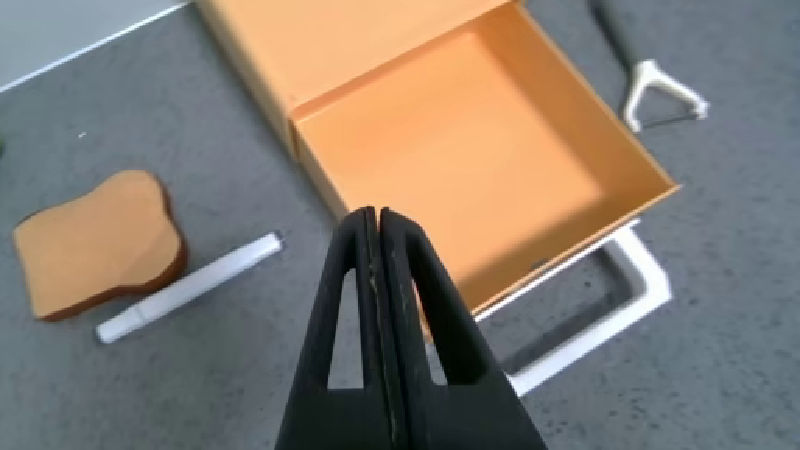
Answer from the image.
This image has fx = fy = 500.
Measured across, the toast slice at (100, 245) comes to 112 mm.
